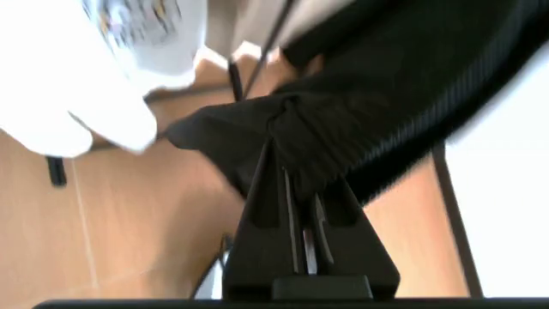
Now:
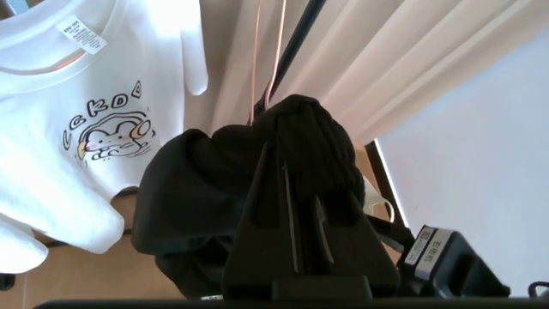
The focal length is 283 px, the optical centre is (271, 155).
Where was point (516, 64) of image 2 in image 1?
out of view
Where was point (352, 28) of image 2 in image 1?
out of view
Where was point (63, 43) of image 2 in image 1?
out of view
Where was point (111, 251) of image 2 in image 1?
[145, 154]
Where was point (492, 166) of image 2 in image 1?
out of view
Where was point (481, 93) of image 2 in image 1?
out of view
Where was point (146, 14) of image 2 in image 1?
out of view
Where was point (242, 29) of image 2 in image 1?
out of view
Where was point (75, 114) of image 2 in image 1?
out of view
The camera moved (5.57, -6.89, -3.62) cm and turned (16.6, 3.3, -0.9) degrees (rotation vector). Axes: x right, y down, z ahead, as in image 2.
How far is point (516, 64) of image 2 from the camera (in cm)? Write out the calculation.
Same point in image 1: out of view, so can't triangulate
Depth: about 99.0 cm
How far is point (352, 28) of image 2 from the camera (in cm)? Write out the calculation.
Same point in image 1: out of view, so can't triangulate
Depth: about 74.3 cm
